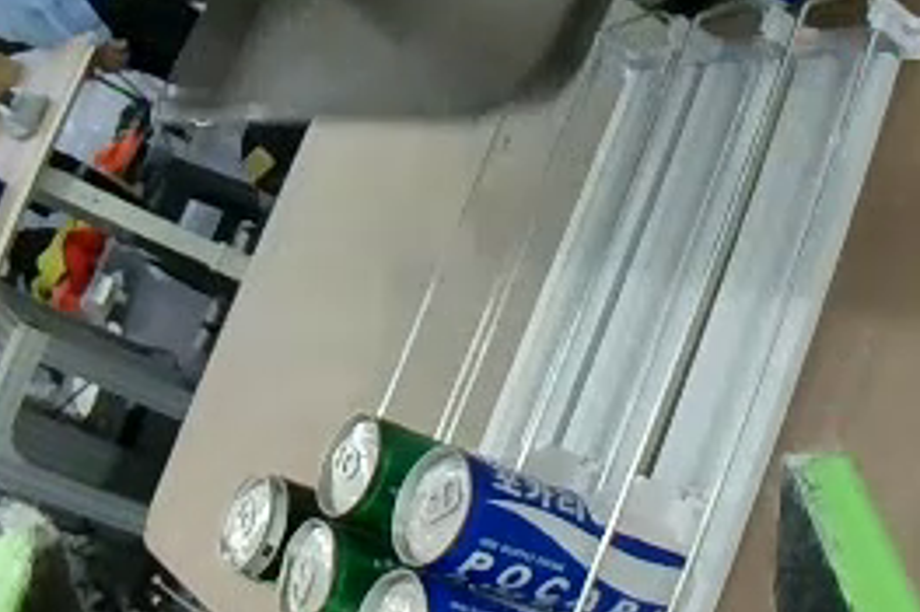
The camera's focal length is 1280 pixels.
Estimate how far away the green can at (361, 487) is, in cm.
59.4
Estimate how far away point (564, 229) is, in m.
0.78
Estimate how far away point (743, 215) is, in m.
0.65
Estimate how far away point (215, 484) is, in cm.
103.7
